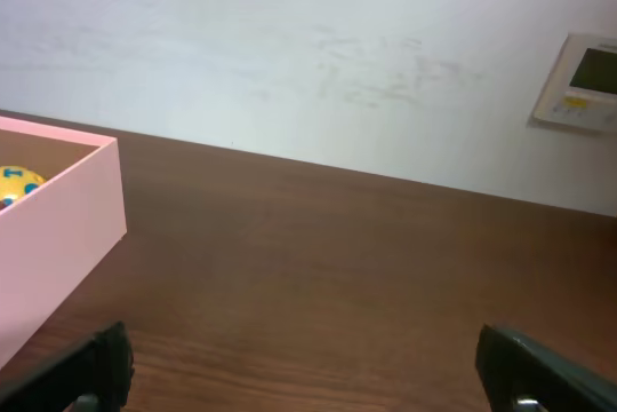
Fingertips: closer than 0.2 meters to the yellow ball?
No
